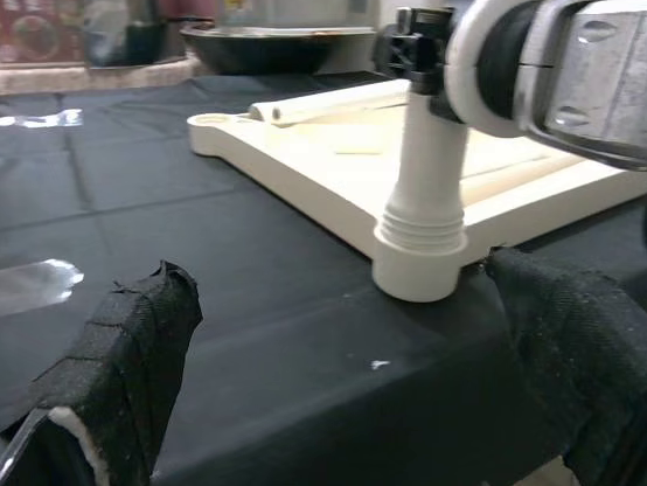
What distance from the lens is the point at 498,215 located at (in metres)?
0.32

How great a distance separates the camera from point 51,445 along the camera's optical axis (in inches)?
2.29

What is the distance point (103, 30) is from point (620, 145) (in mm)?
1233

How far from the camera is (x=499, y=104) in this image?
7.27 inches

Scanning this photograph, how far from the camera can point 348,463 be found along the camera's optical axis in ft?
0.74

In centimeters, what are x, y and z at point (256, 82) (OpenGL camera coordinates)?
(-13.4, 31.8, -92.6)

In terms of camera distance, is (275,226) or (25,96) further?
(25,96)

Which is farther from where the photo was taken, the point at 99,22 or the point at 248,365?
the point at 99,22

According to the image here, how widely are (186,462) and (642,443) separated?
180mm

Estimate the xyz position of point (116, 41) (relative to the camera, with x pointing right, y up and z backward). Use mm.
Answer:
(-502, 488, -1117)

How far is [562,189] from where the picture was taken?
0.35 meters

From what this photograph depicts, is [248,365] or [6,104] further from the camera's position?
[6,104]

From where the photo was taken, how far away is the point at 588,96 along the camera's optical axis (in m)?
0.14

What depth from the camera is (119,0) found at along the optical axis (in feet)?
3.61

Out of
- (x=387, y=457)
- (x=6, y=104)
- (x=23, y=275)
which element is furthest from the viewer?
(x=6, y=104)

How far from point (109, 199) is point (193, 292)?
37.0 centimetres

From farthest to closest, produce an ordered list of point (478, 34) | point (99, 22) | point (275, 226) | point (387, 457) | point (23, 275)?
point (99, 22) > point (275, 226) > point (23, 275) > point (387, 457) > point (478, 34)

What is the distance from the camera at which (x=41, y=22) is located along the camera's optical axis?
1041mm

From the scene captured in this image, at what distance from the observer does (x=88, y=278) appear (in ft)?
1.02

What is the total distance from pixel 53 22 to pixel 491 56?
119.1cm

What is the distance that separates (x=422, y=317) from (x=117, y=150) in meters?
0.42

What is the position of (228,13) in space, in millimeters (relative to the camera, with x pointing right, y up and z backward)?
(-215, 516, -1045)

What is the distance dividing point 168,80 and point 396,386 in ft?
3.83
